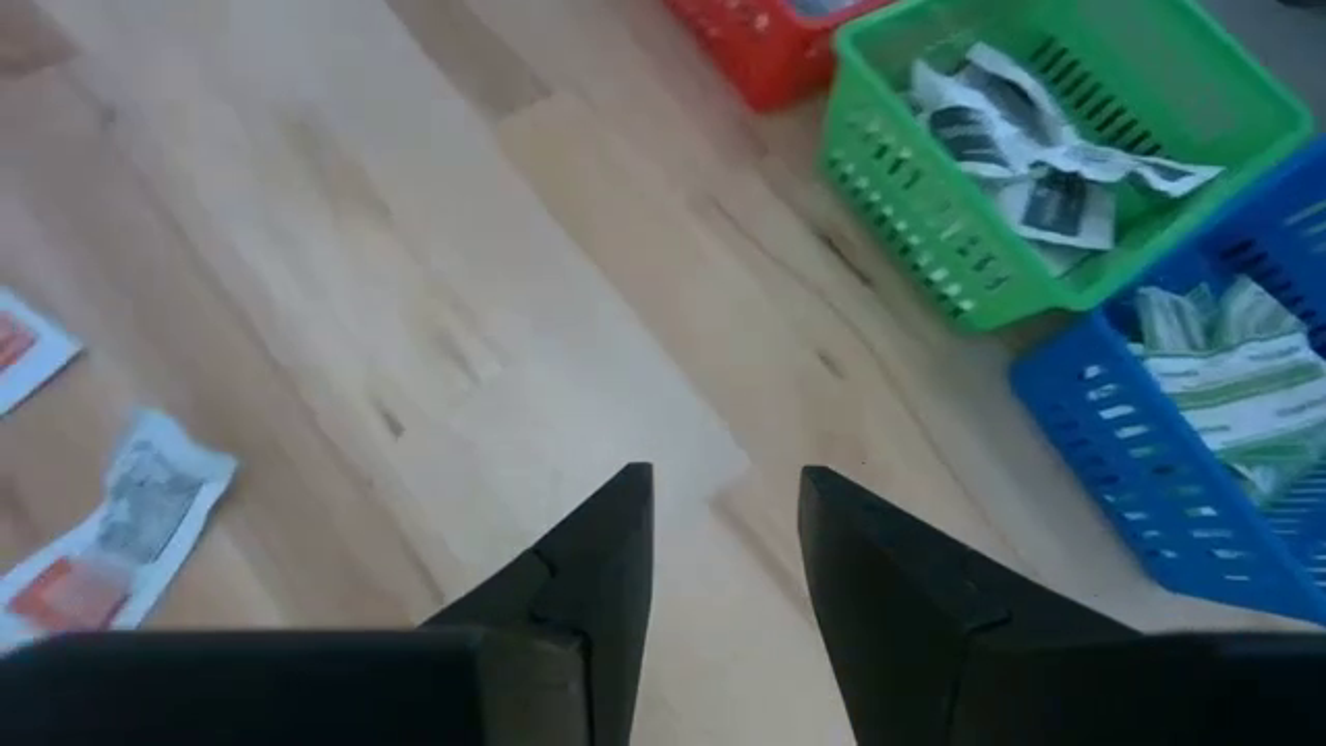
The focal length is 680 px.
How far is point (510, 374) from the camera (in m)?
0.21
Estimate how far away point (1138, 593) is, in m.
0.23
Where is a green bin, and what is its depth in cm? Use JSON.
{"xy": [1167, 94], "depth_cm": 26.5}
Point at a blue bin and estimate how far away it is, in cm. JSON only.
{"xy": [1227, 552], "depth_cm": 19.5}
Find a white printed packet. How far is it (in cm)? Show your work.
Location: (90, 583)
Edges: (81, 525), (162, 593)
Size in pixels = √((162 − 81)² + (593 − 525)²) = 106 px
Actual size ≈ 2.7 cm
Depth = focal length × actual size ÷ size in pixels = 680 × 2.7 ÷ 106 = 17.3 cm
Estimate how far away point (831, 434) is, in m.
0.22
